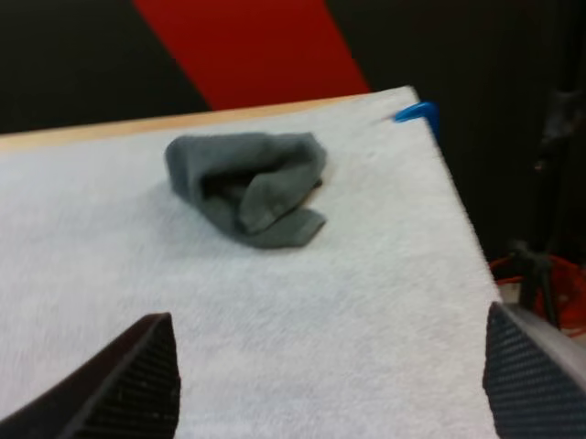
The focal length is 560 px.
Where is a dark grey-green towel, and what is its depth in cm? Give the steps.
Pixel: (249, 180)
Edge pixels: (174, 190), (310, 190)
Span in pixels = 310 - 174 = 136 px
Physical span ≈ 14.5 cm
Distance = focal length * physical span / span in pixels = 560 * 14.5 / 136 = 59.7 cm
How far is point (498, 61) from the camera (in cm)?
97.1
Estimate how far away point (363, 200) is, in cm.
57.2
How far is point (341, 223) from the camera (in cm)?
54.8
